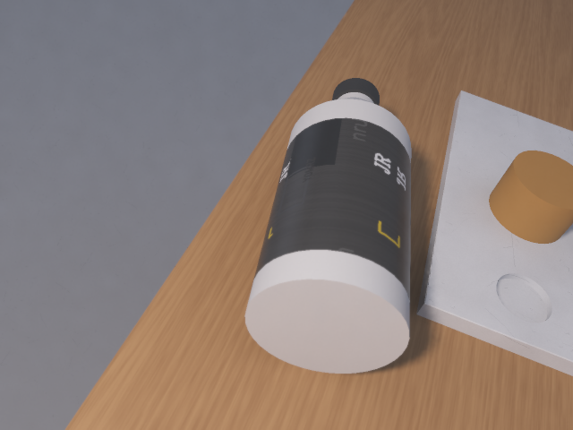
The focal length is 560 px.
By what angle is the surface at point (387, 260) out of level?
27 deg
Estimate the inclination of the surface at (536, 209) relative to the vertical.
0 deg
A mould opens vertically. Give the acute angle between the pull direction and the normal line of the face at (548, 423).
0 deg
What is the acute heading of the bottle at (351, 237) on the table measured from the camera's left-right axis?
81 deg
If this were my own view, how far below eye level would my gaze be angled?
46 deg
